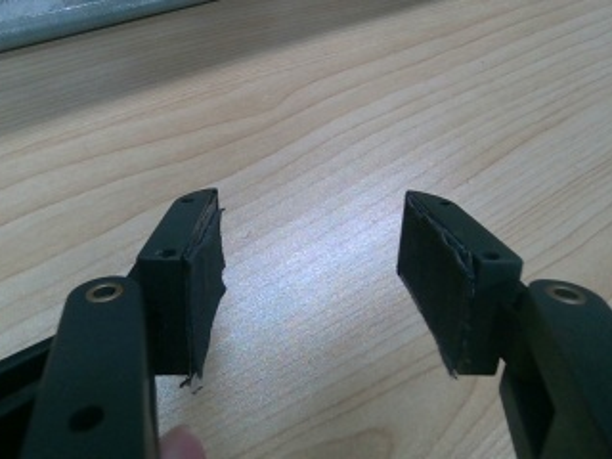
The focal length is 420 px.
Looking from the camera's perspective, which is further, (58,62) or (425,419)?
(58,62)

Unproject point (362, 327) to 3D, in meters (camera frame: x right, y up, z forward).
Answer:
(0.018, -0.032, 0.134)

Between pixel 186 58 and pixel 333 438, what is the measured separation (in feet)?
0.531

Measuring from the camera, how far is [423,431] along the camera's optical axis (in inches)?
4.78

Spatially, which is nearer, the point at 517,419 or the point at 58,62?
the point at 517,419

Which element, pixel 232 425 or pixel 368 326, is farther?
pixel 368 326

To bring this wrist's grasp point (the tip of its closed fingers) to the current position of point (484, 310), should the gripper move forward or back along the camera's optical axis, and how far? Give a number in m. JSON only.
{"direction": "back", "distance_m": 0.031}

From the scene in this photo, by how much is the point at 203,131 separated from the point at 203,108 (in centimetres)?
1.3

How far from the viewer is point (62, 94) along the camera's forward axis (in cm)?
15.9

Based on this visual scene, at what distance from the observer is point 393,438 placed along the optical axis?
0.119 m

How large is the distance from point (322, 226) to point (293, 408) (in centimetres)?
6.2

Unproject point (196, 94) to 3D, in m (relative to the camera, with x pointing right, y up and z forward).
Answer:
(-0.046, 0.057, 0.172)

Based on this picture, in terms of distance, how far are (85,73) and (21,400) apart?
14.7cm

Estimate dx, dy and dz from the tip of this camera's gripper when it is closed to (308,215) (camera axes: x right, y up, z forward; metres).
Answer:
(-0.003, 0.007, 0.040)

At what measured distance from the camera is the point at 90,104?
0.159 metres

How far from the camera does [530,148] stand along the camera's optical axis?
0.193m

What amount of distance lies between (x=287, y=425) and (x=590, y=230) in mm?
145

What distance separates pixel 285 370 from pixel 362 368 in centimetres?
2.4

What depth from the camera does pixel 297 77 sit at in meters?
0.188

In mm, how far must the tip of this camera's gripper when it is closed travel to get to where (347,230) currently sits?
41

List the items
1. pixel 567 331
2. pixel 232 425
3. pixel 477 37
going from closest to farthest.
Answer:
pixel 567 331, pixel 232 425, pixel 477 37

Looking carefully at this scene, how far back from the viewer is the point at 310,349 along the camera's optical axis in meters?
0.127

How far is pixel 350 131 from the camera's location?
0.178 m

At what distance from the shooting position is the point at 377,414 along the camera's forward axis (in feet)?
0.398

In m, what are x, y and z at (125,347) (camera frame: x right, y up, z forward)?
(-0.027, -0.017, 0.060)

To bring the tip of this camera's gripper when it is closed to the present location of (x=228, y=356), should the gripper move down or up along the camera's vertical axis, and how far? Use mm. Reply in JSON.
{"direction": "down", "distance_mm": 36}

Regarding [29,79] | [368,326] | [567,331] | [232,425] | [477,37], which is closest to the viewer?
[567,331]
